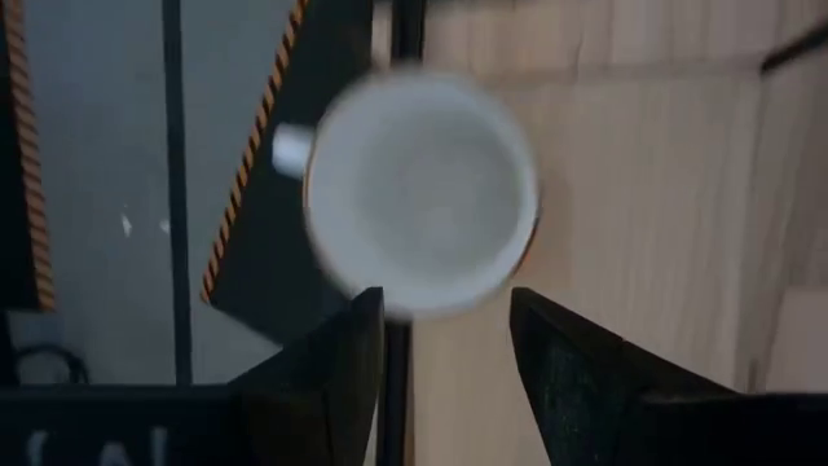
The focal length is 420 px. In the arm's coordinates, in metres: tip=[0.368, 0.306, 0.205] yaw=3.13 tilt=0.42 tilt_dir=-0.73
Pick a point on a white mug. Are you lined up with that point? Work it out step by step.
White mug: at (392, 221)
Spot straight below the gripper: (485, 281)
Error right in the picture: about -0.034 m
Error up in the picture: about 0.022 m
Picture right, in the arm's axes = (cos(yaw), sin(yaw)) = (cos(3.13), sin(3.13)) = (-1.000, 0.012)
Picture up, in the arm's axes = (-sin(yaw), cos(yaw)) = (-0.012, -1.000)
Move = error right * picture right + error up * picture up = -0.034 * (-1.000, 0.012) + 0.022 * (-0.012, -1.000) = (0.034, -0.022) m
Target = tip + move = (0.368, 0.306) + (0.034, -0.022) = (0.402, 0.284) m
Distance to move = sqrt(0.034^2 + (-0.022)^2) = 0.040 m
Lined up (within 0.02 m)? 0.040 >= 0.02, so no
